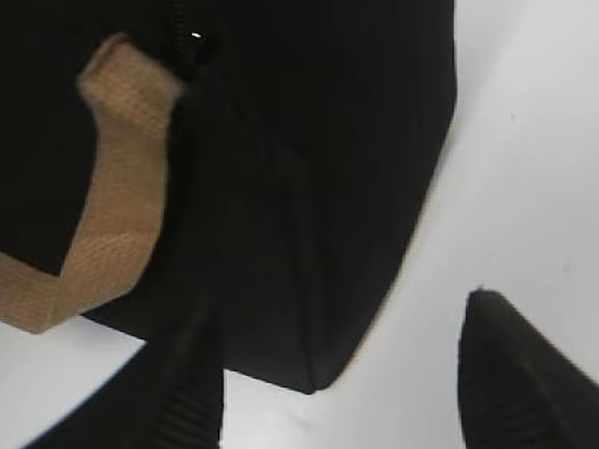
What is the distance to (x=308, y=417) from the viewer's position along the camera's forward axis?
320 millimetres

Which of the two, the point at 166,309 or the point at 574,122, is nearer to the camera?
the point at 166,309

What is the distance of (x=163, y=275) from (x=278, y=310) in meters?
0.047

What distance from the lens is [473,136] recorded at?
1.154 feet

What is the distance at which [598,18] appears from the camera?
36.5cm

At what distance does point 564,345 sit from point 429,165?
0.101 metres

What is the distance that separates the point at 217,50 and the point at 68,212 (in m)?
0.106

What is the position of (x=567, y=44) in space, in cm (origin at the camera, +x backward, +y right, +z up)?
(-36.2, 13.8, 9.3)

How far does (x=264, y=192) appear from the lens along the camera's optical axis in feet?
0.606

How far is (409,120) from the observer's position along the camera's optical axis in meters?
0.262

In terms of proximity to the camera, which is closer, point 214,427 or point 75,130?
point 214,427

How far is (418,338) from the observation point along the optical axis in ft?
1.068

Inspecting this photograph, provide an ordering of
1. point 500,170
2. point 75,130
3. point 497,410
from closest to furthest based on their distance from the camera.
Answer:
point 497,410 → point 75,130 → point 500,170

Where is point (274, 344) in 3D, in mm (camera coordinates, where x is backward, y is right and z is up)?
(-265, -9, -44)

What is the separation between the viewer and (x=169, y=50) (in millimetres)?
170

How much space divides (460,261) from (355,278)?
0.088m

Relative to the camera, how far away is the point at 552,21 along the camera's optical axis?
367 millimetres

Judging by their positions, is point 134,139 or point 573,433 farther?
point 134,139

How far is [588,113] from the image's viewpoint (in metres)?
0.350

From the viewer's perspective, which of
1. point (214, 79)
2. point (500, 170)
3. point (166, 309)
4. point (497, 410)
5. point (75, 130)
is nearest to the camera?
point (497, 410)

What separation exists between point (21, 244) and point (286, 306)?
11.6cm

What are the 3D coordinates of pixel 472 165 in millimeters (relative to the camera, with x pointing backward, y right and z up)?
(-347, 85, 29)

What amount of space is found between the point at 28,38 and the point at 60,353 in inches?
7.33
